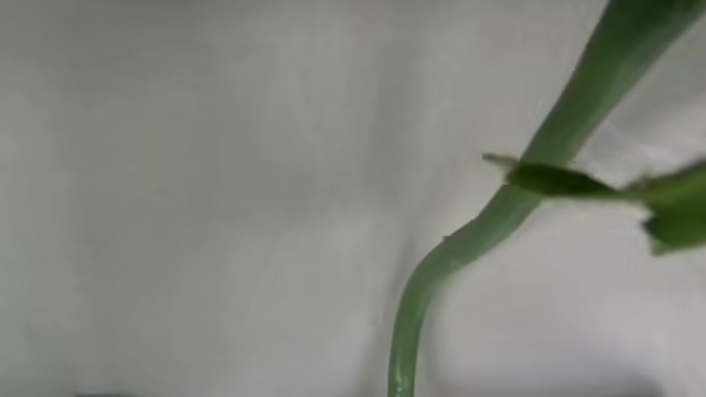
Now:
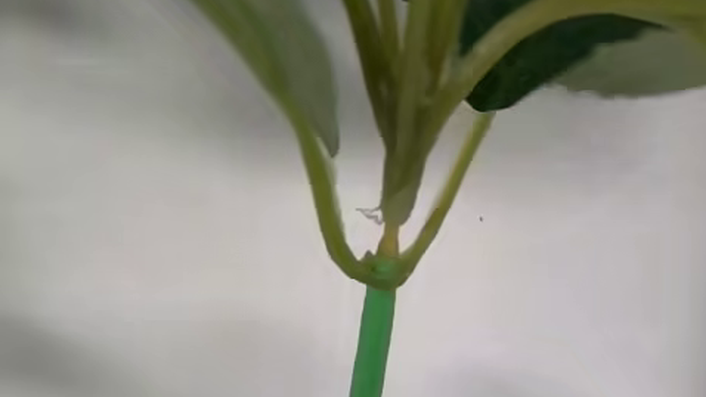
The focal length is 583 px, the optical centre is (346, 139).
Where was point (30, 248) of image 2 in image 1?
out of view
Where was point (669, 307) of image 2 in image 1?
out of view
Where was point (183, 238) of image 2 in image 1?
out of view
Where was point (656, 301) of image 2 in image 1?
out of view
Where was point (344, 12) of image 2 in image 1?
out of view
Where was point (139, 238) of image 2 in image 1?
out of view
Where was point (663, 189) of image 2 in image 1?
out of view
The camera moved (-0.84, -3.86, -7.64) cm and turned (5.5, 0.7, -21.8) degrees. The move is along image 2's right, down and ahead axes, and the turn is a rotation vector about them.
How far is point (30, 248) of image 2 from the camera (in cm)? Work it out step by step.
Same point in image 1: out of view, so can't triangulate
Estimated depth ≈ 16.9 cm
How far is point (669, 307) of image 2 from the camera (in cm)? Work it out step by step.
Same point in image 1: out of view, so can't triangulate
Estimated depth ≈ 14.5 cm
